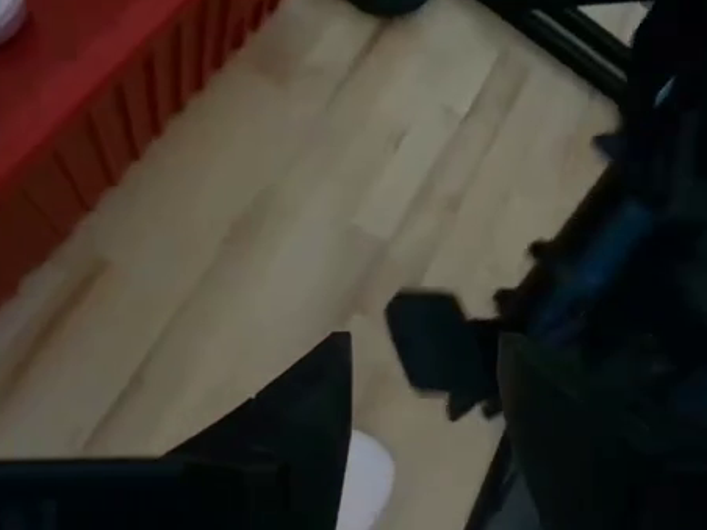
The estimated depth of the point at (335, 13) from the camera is 22.9 in.
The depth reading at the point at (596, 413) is 2.6 in.
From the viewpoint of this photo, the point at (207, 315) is 18.2 in away.
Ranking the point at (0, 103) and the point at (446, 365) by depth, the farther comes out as the point at (0, 103).
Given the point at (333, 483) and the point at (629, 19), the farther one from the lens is the point at (629, 19).
